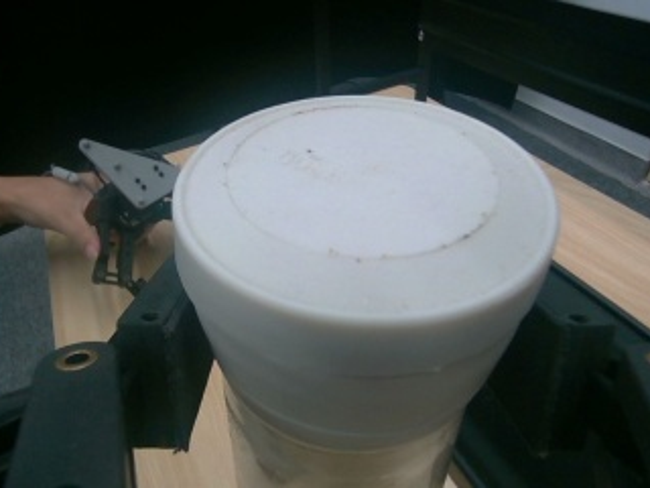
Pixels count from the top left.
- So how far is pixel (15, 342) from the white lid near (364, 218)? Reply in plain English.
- The direct distance between pixel (15, 342) and the white lid near (364, 218) works out to 135.2 cm.
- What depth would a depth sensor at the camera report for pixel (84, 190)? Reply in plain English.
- The camera is separated from pixel (84, 190) by 41.2 cm.
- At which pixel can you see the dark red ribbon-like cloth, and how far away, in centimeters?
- I can't see the dark red ribbon-like cloth here.
